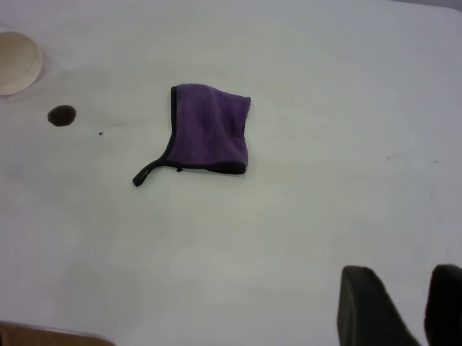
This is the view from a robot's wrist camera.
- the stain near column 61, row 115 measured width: 4cm
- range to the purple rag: 56cm
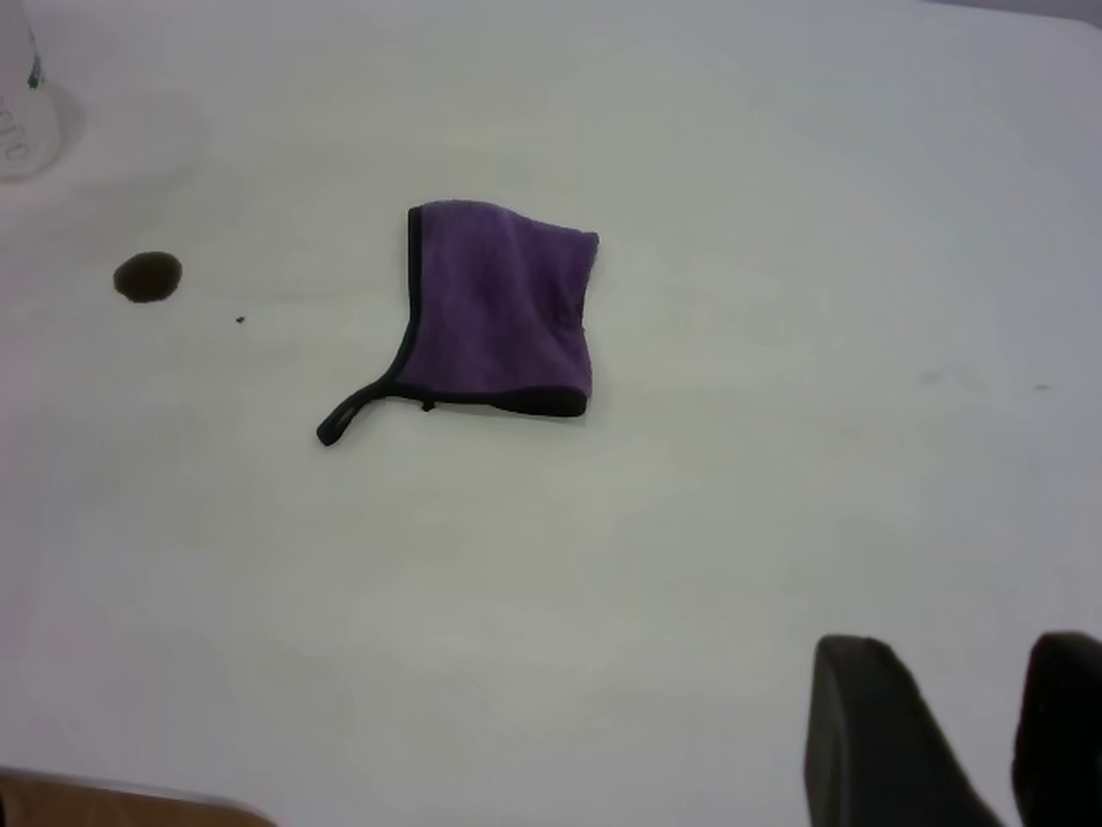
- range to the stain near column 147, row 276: 59cm
